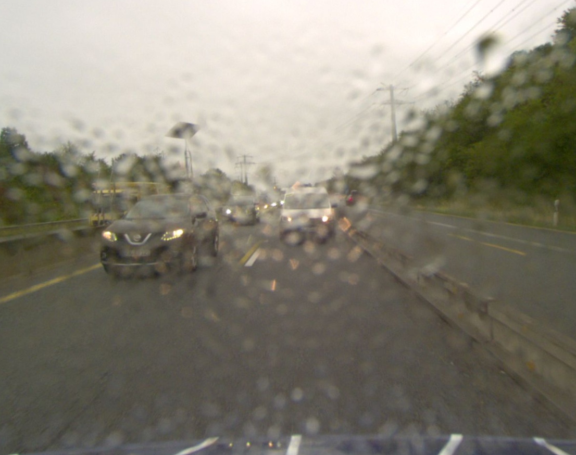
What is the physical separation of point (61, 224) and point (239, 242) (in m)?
37.9

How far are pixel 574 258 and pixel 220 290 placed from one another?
8.00 m

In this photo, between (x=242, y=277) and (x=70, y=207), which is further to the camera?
(x=70, y=207)

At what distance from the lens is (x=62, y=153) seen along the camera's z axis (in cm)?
6433

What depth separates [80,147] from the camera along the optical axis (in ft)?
228

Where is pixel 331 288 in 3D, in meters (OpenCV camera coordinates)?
(0.78, 1.07, 8.55)

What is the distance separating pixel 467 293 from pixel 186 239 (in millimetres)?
5431

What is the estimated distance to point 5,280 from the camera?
9700mm

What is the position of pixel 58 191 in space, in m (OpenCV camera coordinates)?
(-28.58, -4.60, 59.61)

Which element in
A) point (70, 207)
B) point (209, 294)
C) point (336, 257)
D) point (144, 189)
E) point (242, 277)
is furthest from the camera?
point (70, 207)

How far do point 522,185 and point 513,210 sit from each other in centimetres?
213

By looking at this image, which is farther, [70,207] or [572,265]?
[70,207]

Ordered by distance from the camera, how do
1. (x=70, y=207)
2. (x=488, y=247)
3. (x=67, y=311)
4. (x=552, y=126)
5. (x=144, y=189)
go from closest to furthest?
1. (x=67, y=311)
2. (x=488, y=247)
3. (x=552, y=126)
4. (x=144, y=189)
5. (x=70, y=207)

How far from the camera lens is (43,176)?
194 feet

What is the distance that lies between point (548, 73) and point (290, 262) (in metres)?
28.2

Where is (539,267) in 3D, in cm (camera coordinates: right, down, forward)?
(522, 81, 979)

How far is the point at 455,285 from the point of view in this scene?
327 inches

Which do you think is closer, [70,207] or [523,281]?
[523,281]

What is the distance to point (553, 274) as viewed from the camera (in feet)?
29.2

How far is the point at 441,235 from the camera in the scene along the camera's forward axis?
1705 cm

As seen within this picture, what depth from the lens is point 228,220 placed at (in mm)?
25066

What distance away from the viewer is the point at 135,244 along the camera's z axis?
9.16 meters

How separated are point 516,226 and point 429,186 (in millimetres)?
28263
